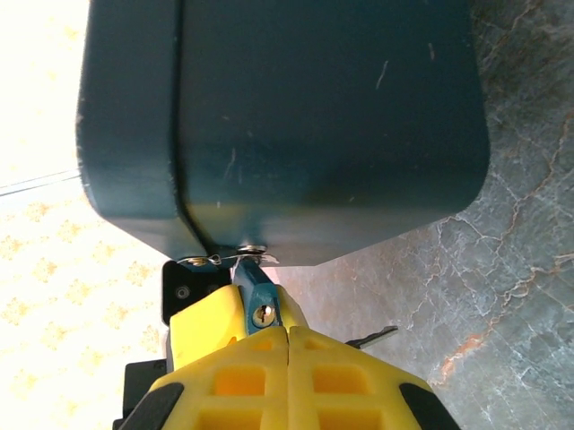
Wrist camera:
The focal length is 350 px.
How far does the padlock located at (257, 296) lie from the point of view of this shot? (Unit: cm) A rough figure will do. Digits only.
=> 12
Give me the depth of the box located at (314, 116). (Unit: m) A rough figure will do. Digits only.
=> 0.06
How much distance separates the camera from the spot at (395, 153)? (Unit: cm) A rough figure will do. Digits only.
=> 7
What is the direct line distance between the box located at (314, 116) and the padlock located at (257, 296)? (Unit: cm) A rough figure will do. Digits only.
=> 7
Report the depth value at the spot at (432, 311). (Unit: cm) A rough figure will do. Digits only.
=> 18
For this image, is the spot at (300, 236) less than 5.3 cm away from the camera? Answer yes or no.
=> No
